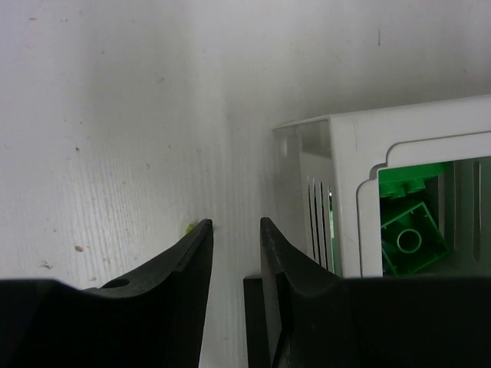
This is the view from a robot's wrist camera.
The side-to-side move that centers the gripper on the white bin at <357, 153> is 3.5 cm to the right.
